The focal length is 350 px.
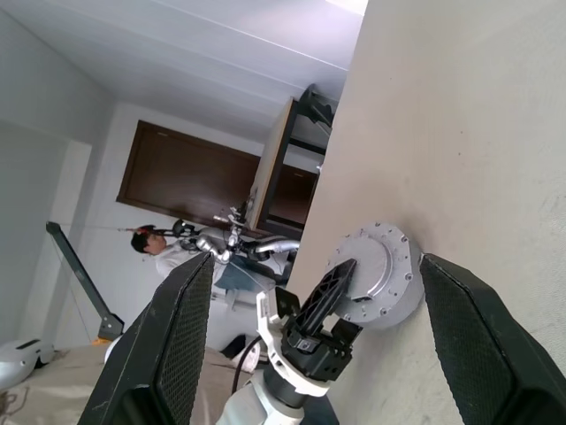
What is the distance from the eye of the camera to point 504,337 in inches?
2.71

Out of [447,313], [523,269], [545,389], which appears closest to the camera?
[545,389]

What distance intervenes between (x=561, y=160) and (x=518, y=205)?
0.033 m

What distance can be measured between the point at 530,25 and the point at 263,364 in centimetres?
33.6

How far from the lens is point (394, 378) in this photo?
0.911 feet

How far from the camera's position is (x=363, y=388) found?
32.2cm

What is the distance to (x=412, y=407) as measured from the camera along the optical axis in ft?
0.818

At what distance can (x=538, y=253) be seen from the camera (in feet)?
0.617

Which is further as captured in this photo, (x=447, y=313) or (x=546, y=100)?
(x=546, y=100)

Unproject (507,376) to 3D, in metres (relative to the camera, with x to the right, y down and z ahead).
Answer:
(0.042, 0.030, 0.064)

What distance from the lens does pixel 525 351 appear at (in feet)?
0.217

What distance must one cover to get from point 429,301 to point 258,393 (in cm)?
24.9

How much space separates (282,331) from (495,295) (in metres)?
0.250

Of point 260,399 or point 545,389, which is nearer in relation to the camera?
point 545,389

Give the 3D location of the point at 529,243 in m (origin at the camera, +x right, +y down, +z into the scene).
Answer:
(0.142, 0.017, 0.195)

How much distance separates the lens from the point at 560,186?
186mm

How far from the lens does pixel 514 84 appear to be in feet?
0.783
